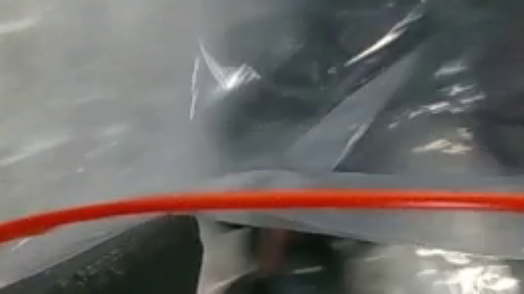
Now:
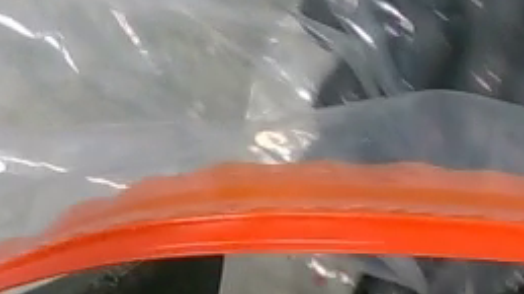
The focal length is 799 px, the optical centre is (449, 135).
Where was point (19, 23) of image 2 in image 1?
out of view
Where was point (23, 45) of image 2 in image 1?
out of view
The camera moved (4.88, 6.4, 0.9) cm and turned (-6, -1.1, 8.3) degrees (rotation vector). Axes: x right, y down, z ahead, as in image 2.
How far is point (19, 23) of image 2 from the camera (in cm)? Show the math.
Same point in image 1: out of view, so can't triangulate
Depth ≈ 20.3 cm
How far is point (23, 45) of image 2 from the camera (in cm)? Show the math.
Same point in image 1: out of view, so can't triangulate
Depth ≈ 20.2 cm
